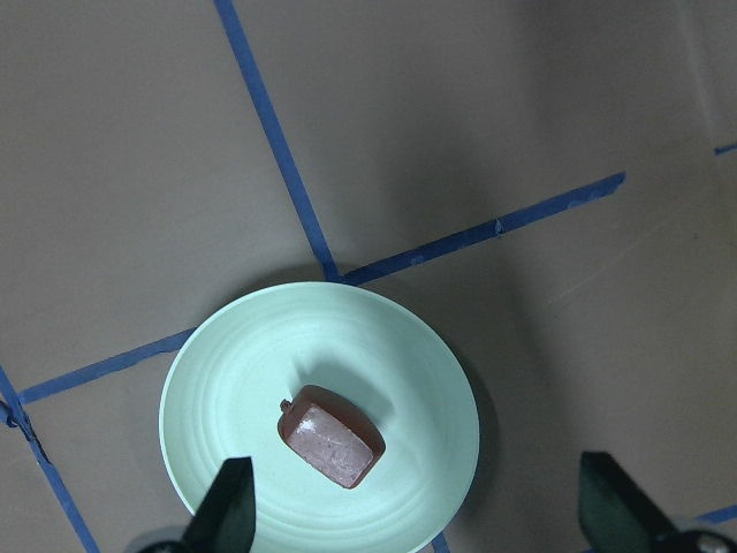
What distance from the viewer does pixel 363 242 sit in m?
0.33

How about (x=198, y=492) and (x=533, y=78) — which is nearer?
(x=533, y=78)

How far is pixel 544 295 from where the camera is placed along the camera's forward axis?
1.090 ft

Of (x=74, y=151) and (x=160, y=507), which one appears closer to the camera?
(x=74, y=151)

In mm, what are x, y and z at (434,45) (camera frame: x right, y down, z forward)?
(36, -134, 306)

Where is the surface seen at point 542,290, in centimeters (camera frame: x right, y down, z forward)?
(10.6, 0.8, 33.2)

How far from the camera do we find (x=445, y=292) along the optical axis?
33.5 cm

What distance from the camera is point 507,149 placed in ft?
1.03

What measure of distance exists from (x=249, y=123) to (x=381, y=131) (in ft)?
0.26

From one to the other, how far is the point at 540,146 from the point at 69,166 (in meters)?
0.29

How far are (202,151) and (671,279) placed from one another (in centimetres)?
29.7

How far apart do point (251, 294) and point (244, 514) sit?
0.19 m

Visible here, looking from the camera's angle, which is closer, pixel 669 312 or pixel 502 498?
pixel 669 312

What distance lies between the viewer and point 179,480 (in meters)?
0.34

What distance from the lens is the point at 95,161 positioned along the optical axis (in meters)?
0.33

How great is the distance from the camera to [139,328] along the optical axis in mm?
350

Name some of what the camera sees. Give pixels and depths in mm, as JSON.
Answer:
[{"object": "reddish-brown bun", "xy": [332, 436], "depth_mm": 306}]

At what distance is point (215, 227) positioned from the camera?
0.33 metres
